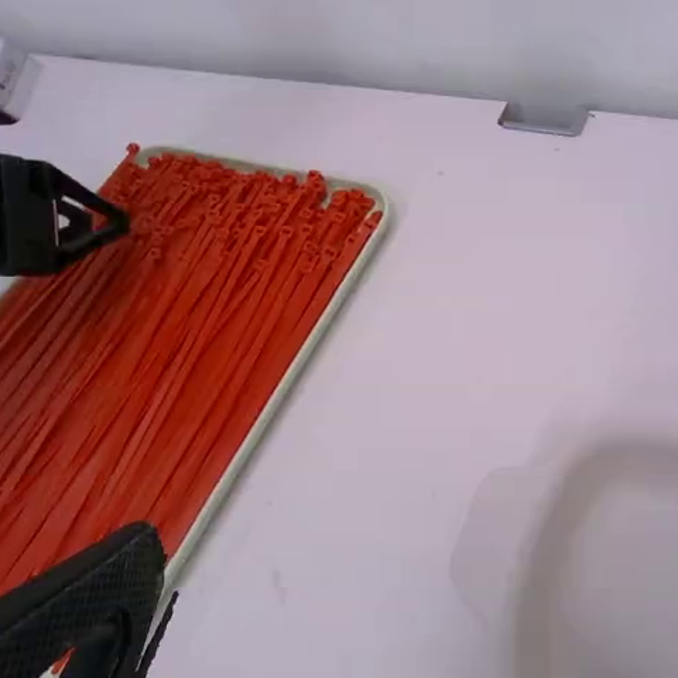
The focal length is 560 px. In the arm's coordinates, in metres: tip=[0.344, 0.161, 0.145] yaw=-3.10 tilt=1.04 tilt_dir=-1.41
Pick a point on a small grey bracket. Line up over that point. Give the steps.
Small grey bracket: at (523, 119)
Where the gripper would land: (507, 643)
Gap right in the picture: about 0.043 m
Gap up in the picture: about 0.356 m
Picture right, in the arm's axes = (cos(yaw), sin(yaw)) = (cos(-3.10), sin(-3.10)) = (-0.999, -0.042)
Picture up, in the arm's axes = (-sin(yaw), cos(yaw)) = (0.042, -0.999)
Move = gap right * picture right + gap up * picture up = 0.043 * (-0.999, -0.042) + 0.356 * (0.042, -0.999) = (-0.028, -0.357) m
Target = tip + move = (0.344, 0.161) + (-0.028, -0.357) = (0.316, -0.196) m
Distance to move = sqrt((-0.028)^2 + (-0.357)^2) = 0.358 m
Lined up to begin with (within 0.02 m)? 0.358 >= 0.02, so no
